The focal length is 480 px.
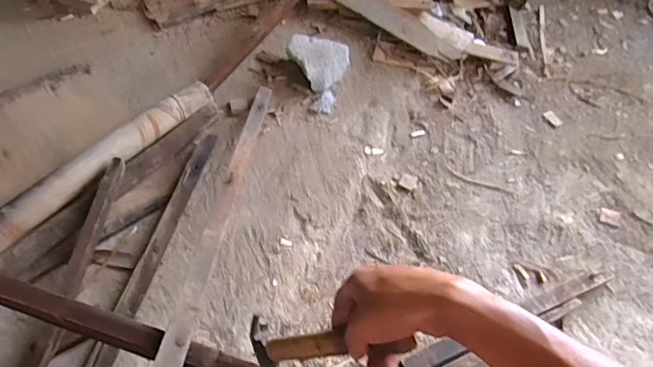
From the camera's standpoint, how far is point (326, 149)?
101.4 cm

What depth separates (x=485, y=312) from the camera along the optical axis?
342mm

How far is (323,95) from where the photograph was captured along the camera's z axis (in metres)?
1.085

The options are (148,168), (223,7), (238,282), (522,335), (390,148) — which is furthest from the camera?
(223,7)

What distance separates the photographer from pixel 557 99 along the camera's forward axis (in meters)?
1.220

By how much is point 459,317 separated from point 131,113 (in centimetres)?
89.0

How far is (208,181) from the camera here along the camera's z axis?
0.926 metres

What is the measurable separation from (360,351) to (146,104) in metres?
0.835

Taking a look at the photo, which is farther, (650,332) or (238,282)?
(650,332)

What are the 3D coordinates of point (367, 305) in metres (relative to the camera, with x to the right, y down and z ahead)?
(0.031, 0.098, 0.390)

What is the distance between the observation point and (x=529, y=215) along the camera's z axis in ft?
3.345

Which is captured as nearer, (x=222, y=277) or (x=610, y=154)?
(x=222, y=277)

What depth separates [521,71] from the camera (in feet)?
4.096

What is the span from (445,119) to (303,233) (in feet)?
1.516

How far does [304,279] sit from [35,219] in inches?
19.00

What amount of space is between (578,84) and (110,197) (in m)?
1.113

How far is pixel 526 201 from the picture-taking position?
1037 mm

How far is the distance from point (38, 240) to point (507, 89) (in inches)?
42.29

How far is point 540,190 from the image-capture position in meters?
1.060

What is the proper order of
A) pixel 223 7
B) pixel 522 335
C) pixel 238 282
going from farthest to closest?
1. pixel 223 7
2. pixel 238 282
3. pixel 522 335

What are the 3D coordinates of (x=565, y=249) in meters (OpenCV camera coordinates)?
(0.457, 0.130, 0.995)

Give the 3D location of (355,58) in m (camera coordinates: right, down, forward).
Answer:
(0.063, -0.303, 1.198)

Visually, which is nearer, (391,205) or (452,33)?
(391,205)
